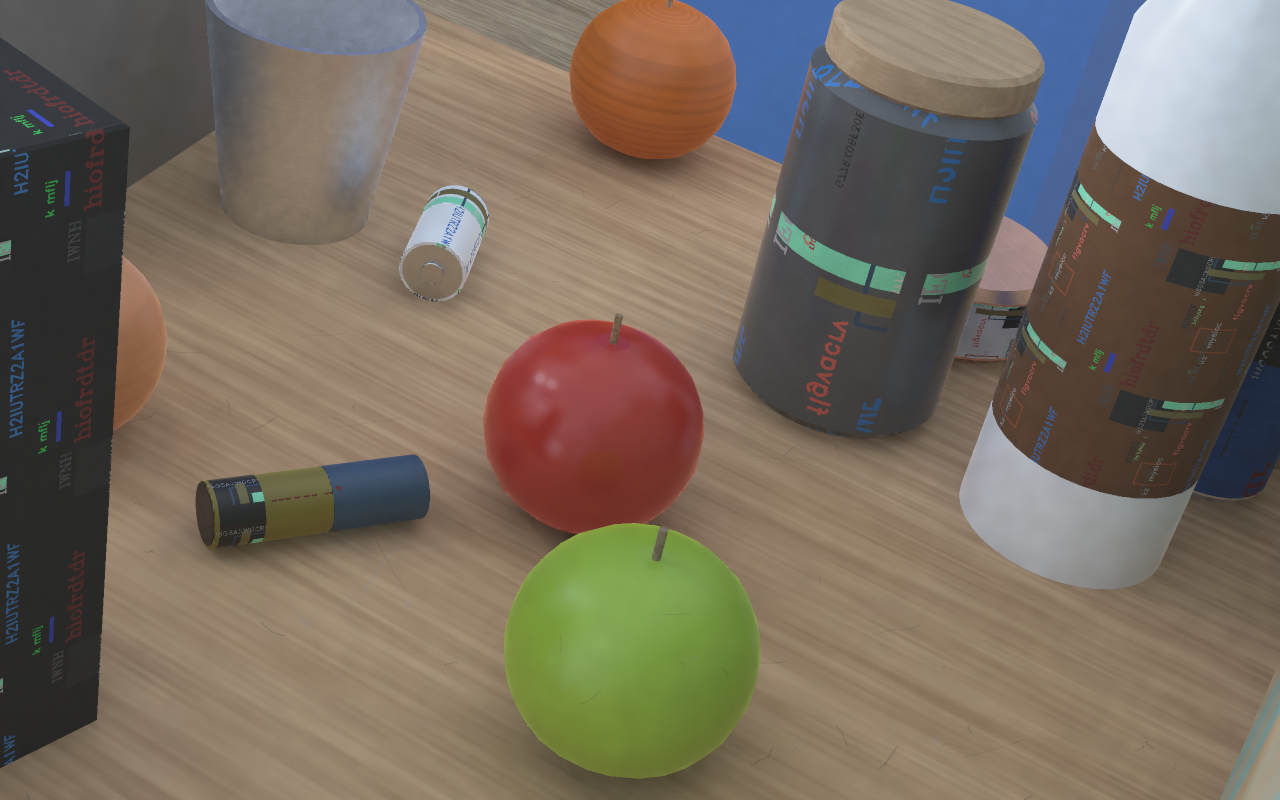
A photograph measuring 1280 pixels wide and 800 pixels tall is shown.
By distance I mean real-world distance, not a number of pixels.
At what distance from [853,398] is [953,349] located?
44mm

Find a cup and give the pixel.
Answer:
[307,109]

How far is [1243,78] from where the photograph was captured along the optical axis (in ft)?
1.784

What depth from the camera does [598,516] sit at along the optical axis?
58.4cm

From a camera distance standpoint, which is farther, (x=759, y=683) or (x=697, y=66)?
(x=697, y=66)

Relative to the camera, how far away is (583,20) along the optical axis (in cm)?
265.6

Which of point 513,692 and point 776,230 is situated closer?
point 513,692

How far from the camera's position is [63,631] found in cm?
47.1

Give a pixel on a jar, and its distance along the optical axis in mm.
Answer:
(886, 213), 636 mm

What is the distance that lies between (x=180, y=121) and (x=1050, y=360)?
0.371m

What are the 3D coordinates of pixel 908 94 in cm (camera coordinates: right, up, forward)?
(8.9, 10.2, 61.7)

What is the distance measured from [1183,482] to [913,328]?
0.107 metres

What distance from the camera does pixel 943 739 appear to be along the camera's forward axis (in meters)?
0.564

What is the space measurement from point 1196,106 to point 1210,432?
12.1 cm

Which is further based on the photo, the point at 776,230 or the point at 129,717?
the point at 776,230

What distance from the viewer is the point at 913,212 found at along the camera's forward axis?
635 millimetres

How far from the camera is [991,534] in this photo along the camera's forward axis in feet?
2.138

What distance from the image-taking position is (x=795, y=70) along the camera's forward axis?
203.1 cm

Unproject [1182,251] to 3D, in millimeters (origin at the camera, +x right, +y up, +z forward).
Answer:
(168, 46, 573)
